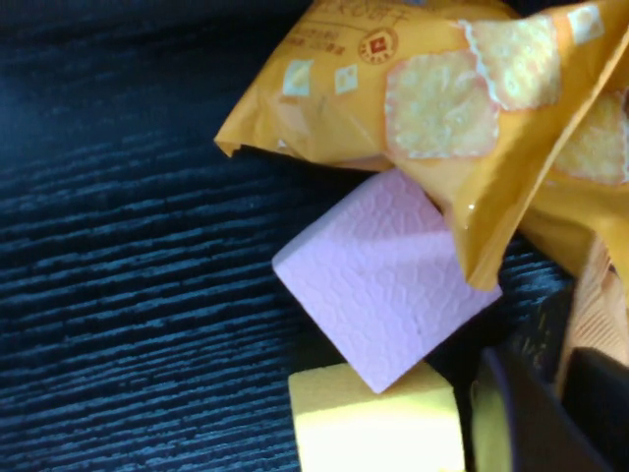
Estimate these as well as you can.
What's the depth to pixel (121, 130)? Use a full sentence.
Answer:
Pixel (121, 130) sits 0.158m from the camera.
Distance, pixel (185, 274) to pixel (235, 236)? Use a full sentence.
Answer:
Going straight from pixel (185, 274) to pixel (235, 236) covers 0.017m.
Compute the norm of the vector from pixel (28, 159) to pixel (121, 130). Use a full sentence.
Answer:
The 3D distance between pixel (28, 159) and pixel (121, 130) comes to 0.025m.
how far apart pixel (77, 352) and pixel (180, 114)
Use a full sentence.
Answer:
Measured in 3D, the distance from pixel (77, 352) to pixel (180, 114) is 0.069m.
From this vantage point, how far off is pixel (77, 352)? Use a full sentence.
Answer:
The z-distance from the camera to pixel (77, 352) is 0.158m.
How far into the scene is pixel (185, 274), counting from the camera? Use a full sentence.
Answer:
Relative to the camera, pixel (185, 274) sits at a depth of 0.159m.
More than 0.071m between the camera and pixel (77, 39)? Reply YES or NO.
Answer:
YES
